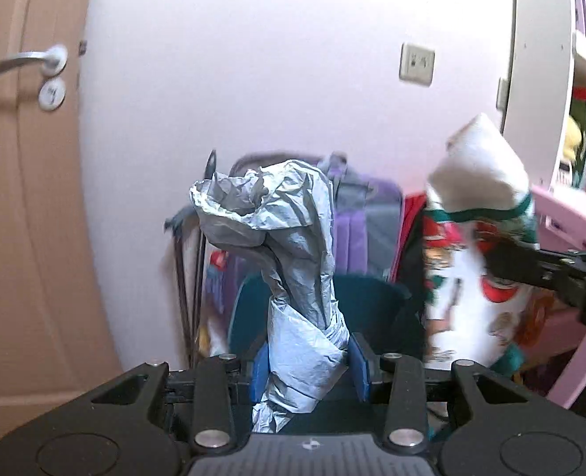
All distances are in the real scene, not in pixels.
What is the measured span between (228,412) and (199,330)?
0.70 m

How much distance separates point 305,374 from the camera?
0.13 meters

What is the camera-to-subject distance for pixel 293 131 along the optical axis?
64.6 cm

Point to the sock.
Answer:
[473,251]

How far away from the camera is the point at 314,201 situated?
11.9 centimetres

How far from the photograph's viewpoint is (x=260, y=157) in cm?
64.6

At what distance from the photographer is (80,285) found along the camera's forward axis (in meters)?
0.58

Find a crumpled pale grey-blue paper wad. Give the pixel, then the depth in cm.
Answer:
[278, 233], 11.9 cm

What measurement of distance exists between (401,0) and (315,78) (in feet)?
0.91

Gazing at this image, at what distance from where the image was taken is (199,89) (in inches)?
22.85

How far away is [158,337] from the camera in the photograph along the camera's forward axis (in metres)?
0.78

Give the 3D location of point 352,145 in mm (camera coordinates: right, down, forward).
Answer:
(124, -197, 676)

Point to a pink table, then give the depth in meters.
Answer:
(579, 228), 0.450 meters

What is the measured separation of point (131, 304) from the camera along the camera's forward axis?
0.73m

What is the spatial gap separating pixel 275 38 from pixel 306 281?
597 mm

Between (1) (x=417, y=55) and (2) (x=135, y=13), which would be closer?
(2) (x=135, y=13)

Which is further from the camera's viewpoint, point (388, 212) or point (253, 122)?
point (253, 122)

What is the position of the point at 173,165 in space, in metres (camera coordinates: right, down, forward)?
(-0.241, -0.149, 0.631)

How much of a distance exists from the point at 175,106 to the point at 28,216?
0.36 metres
